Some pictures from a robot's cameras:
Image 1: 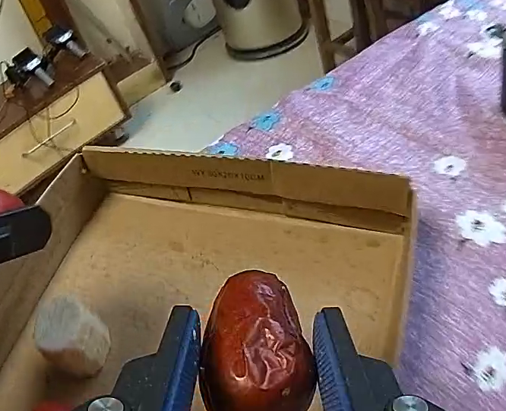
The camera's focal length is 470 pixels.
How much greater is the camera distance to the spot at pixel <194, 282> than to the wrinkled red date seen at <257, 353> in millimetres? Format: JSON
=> {"value_mm": 138}
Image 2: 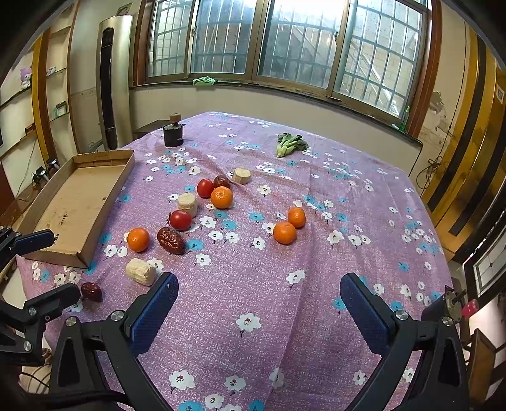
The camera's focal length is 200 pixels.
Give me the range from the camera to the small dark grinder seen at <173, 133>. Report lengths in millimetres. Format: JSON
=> {"value_mm": 461}
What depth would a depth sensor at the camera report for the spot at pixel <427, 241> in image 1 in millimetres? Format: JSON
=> {"value_mm": 233}
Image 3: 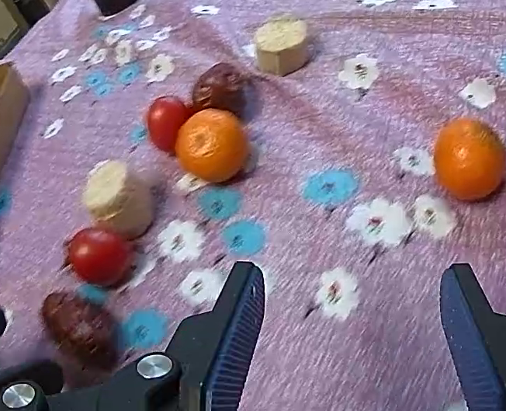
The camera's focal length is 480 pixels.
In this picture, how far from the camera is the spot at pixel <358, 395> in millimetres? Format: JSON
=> {"value_mm": 158}
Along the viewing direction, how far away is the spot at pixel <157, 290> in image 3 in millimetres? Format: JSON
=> {"value_mm": 221}
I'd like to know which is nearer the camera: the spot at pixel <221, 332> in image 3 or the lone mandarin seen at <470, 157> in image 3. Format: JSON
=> {"value": "spot at pixel <221, 332> in image 3"}
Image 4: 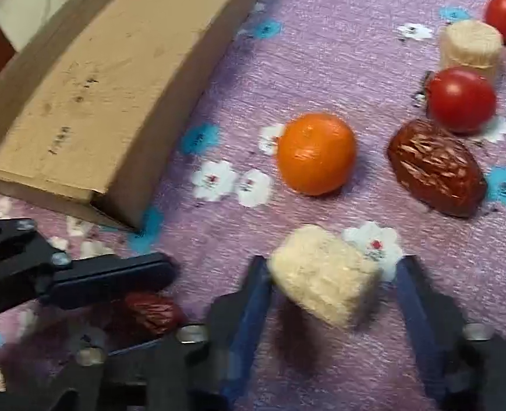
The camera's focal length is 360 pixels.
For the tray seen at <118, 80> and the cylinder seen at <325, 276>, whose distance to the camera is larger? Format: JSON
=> {"value": "tray"}
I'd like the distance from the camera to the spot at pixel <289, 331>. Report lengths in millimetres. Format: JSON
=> {"value_mm": 126}
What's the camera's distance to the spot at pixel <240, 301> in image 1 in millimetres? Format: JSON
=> {"value_mm": 116}
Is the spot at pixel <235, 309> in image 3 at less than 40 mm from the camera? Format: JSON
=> {"value": false}
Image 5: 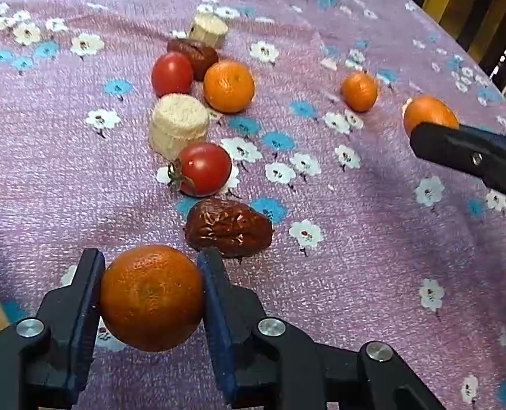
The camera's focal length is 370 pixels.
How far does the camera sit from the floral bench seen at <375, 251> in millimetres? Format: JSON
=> {"value_mm": 222}
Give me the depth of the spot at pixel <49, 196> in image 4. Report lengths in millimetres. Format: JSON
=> {"value_mm": 160}
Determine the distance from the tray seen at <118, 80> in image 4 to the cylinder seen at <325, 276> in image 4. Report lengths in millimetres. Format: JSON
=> {"value_mm": 209}
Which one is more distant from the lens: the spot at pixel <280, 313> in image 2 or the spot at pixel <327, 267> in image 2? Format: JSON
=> {"value": "spot at pixel <327, 267> in image 2"}
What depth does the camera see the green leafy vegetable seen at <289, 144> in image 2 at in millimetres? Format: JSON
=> {"value_mm": 521}
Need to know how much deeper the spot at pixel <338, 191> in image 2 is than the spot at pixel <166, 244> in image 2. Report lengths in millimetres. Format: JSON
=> {"value_mm": 181}
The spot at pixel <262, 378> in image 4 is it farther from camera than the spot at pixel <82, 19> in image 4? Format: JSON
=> {"value": false}
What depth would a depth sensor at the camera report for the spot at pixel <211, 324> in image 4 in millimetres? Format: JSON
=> {"value_mm": 90}
